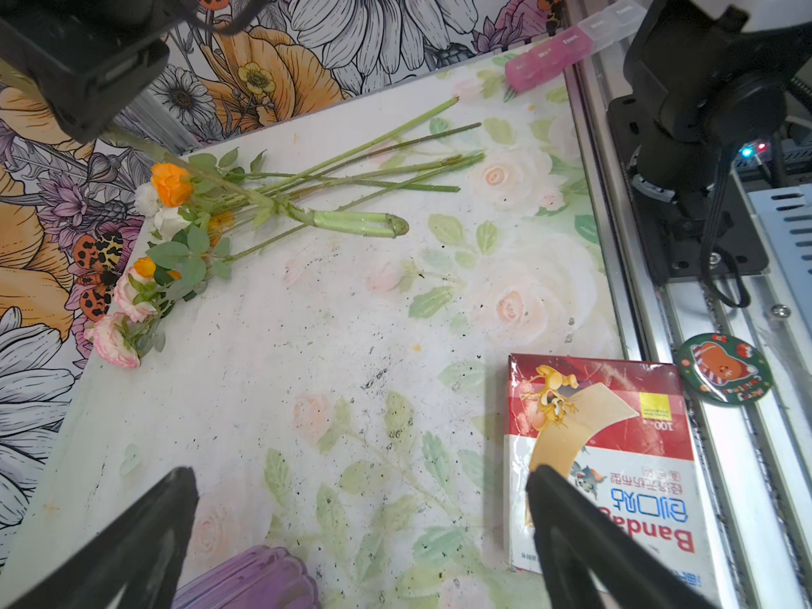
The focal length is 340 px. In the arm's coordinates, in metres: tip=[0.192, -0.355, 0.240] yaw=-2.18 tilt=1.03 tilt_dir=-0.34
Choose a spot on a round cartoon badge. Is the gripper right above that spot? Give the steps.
Round cartoon badge: pixel (725, 369)
Where the gripper would land: (473, 492)
Gap right in the image ≈ 0.187 m
Gap up in the image ≈ 0.069 m
Image right, in the arm's axes = (cos(yaw), sin(yaw)) = (cos(-2.18), sin(-2.18)) = (-0.572, -0.820)
Image up, in the arm's axes = (-sin(yaw), cos(yaw)) = (0.820, -0.572)
Move = gap right × image right + gap up × image up = 0.187 × (-0.572, -0.820) + 0.069 × (0.820, -0.572) = (-0.050, -0.193) m
New position = tip + move = (0.192, -0.355) + (-0.050, -0.193) = (0.142, -0.548) m
Length of the move = √((-0.050)² + (-0.193)²) = 0.199 m
Lined up (within 0.02 m)? 0.199 ≥ 0.02, so no
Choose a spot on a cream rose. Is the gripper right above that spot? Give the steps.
Cream rose: pixel (512, 176)
Where the gripper would land: (473, 492)
Gap right in the image ≈ 0.090 m
Gap up in the image ≈ 0.288 m
Image right, in the arm's axes = (cos(yaw), sin(yaw)) = (cos(-2.18), sin(-2.18)) = (-0.572, -0.820)
Image up, in the arm's axes = (-sin(yaw), cos(yaw)) = (0.820, -0.572)
Move = gap right × image right + gap up × image up = 0.090 × (-0.572, -0.820) + 0.288 × (0.820, -0.572) = (0.185, -0.239) m
New position = tip + move = (0.192, -0.355) + (0.185, -0.239) = (0.377, -0.594) m
Length of the move = √(0.185² + (-0.239)²) = 0.302 m
Lined up (within 0.02 m)? 0.302 ≥ 0.02, so no
